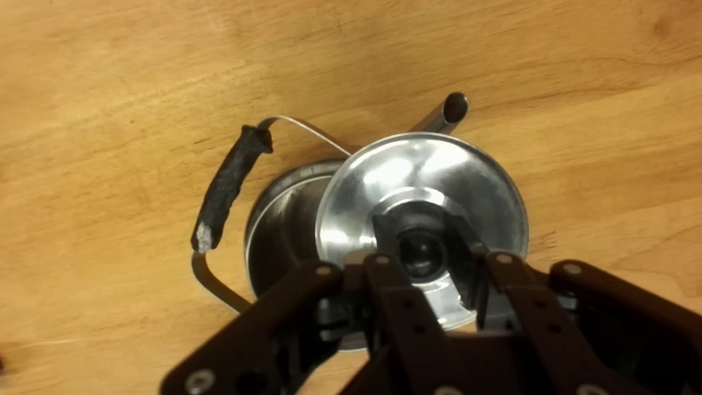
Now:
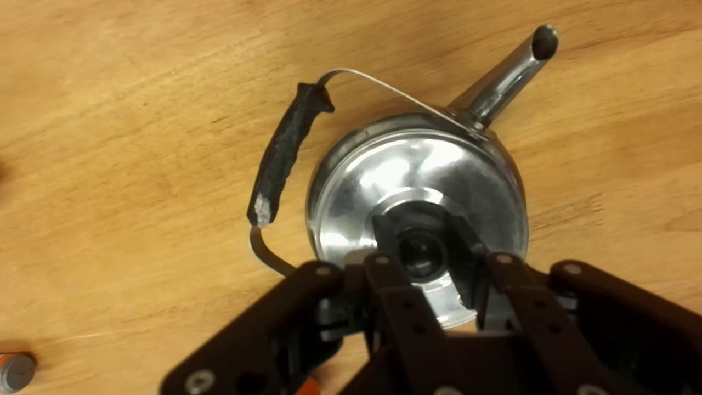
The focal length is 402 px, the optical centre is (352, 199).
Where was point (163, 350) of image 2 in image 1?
[131, 360]
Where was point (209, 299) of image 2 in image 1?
[180, 312]
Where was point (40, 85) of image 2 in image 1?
[31, 97]
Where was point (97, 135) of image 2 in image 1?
[83, 147]
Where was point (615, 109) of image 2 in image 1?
[569, 155]
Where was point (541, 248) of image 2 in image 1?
hidden
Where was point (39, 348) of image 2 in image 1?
[6, 351]
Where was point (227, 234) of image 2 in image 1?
hidden
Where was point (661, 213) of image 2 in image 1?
[609, 253]
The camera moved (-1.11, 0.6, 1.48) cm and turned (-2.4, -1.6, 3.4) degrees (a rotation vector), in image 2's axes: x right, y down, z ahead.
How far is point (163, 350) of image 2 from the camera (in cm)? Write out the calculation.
Match in image 1: (131, 360)
Lens distortion: small
Without the rotation = (131, 360) rotated by (2.4, 1.6, -3.4) degrees = (158, 351)
Parallax in x = 158 - 163 = -5 px, too small to triangulate
Depth: about 31.1 cm
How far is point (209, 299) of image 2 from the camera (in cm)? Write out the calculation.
Match in image 1: (180, 312)
Lens distortion: small
Without the rotation = (180, 312) rotated by (2.4, 1.6, -3.4) degrees = (201, 302)
Parallax in x = 201 - 209 = -8 px, too small to triangulate
Depth: about 29.5 cm
